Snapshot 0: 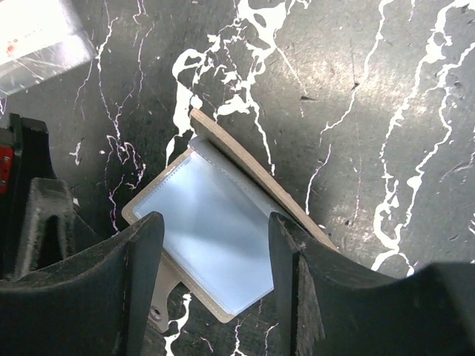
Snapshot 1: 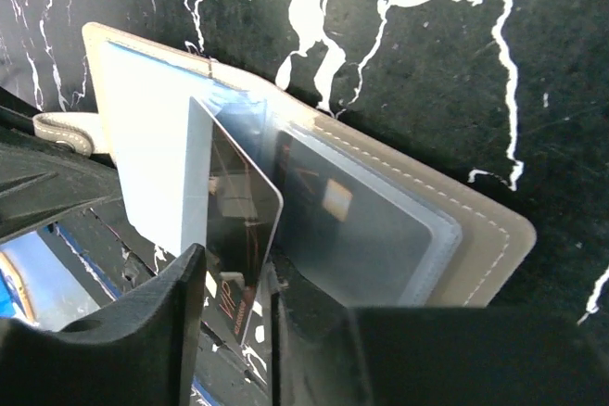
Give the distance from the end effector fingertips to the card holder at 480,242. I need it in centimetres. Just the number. 8.4
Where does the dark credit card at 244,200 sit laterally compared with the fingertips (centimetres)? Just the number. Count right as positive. 0.5
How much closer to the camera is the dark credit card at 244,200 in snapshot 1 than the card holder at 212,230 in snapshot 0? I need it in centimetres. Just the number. 8.2
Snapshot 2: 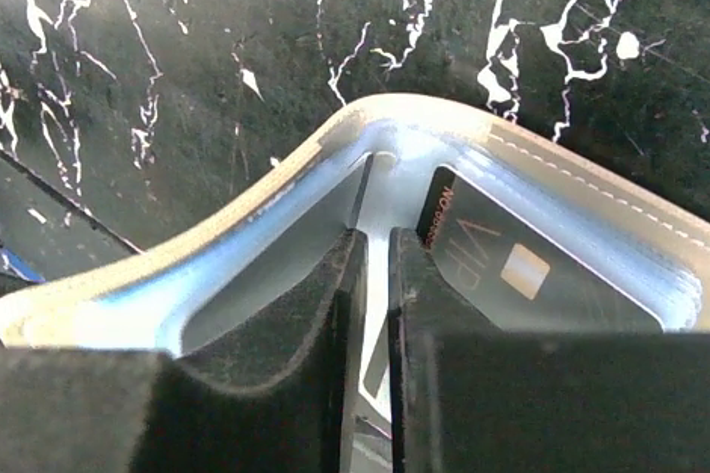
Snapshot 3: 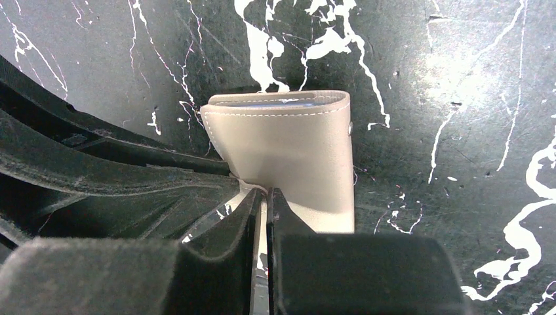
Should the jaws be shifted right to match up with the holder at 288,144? yes
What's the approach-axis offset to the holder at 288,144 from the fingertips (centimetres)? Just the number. 0.9
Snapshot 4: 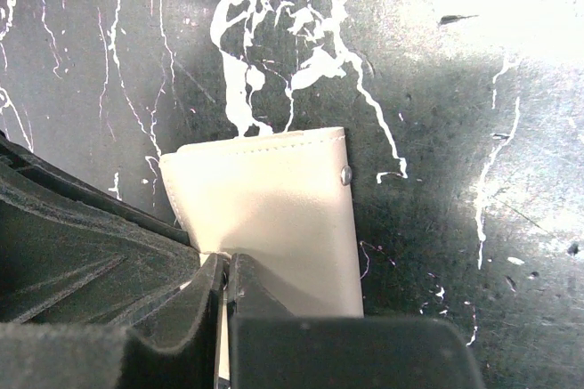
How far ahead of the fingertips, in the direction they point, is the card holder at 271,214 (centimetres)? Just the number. 0.7
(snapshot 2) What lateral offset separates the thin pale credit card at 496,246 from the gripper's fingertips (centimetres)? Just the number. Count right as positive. 2.6
